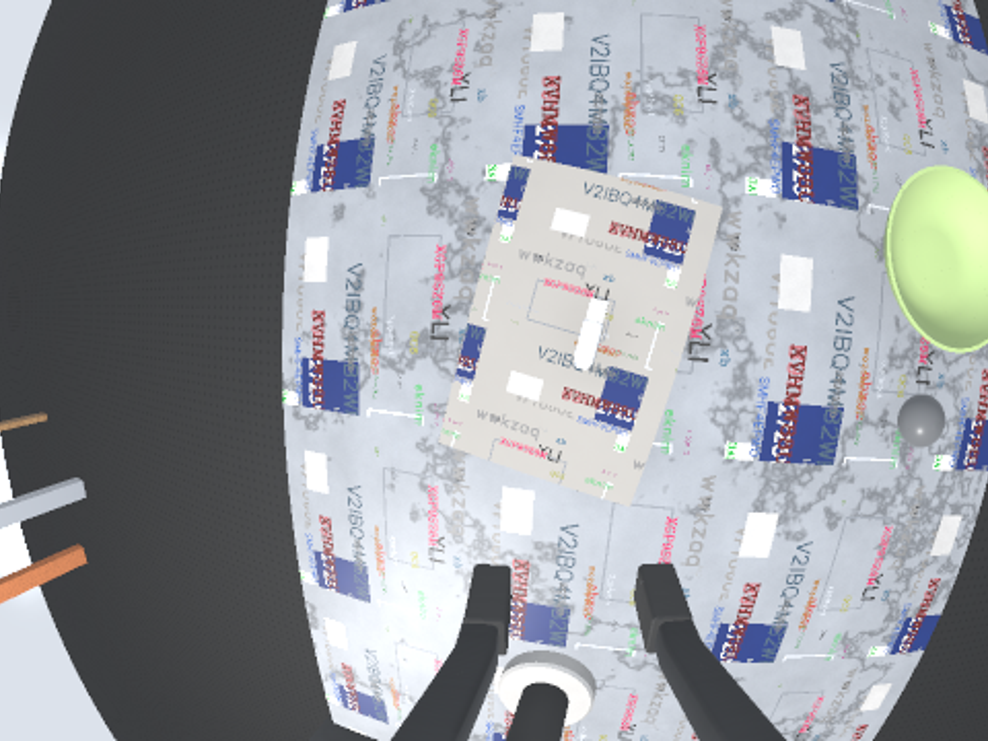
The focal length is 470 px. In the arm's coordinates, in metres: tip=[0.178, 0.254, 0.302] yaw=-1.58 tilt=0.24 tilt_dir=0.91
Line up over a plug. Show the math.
Plug: pixel (591, 334)
Where the gripper would land: (612, 416)
Gap right in the image ~ -0.016 m
Gap up in the image ~ 0.057 m
Image right, in the arm's axes = (cos(yaw), sin(yaw)) = (cos(-1.58), sin(-1.58)) = (-0.009, -1.000)
Image up, in the arm's axes = (-sin(yaw), cos(yaw)) = (1.000, -0.009)
Move = gap right * image right + gap up * image up = -0.016 * (-0.009, -1.000) + 0.057 * (1.000, -0.009) = (0.057, 0.015) m
Goal = tip + move = (0.178, 0.254) + (0.057, 0.015) = (0.235, 0.269) m
Distance to move = sqrt(0.057**2 + 0.015**2) = 0.059 m
Lined up to begin with (within 0.02 m)? 0.059 >= 0.02, so no
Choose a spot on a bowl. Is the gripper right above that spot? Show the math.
Bowl: pixel (949, 258)
Where the gripper would land: (612, 416)
Gap right in the image ~ 0.270 m
Gap up in the image ~ 0.128 m
Image right, in the arm's axes = (cos(yaw), sin(yaw)) = (cos(-1.58), sin(-1.58)) = (-0.009, -1.000)
Image up, in the arm's axes = (-sin(yaw), cos(yaw)) = (1.000, -0.009)
Move = gap right * image right + gap up * image up = 0.270 * (-0.009, -1.000) + 0.128 * (1.000, -0.009) = (0.126, -0.271) m
Goal = tip + move = (0.178, 0.254) + (0.126, -0.271) = (0.304, -0.017) m
Distance to move = sqrt(0.126**2 + (-0.271)**2) = 0.299 m
Lined up (within 0.02 m)? 0.299 >= 0.02, so no
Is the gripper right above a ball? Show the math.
Ball: pixel (921, 420)
Where the gripper would land: (612, 416)
Gap right in the image ~ 0.226 m
Gap up in the image ~ 0.008 m
Image right, in the arm's axes = (cos(yaw), sin(yaw)) = (cos(-1.58), sin(-1.58)) = (-0.009, -1.000)
Image up, in the arm's axes = (-sin(yaw), cos(yaw)) = (1.000, -0.009)
Move = gap right * image right + gap up * image up = 0.226 * (-0.009, -1.000) + 0.008 * (1.000, -0.009) = (0.006, -0.226) m
Goal = tip + move = (0.178, 0.254) + (0.006, -0.226) = (0.184, 0.028) m
Distance to move = sqrt(0.006**2 + (-0.226)**2) = 0.226 m
Lined up (within 0.02 m)? 0.226 >= 0.02, so no
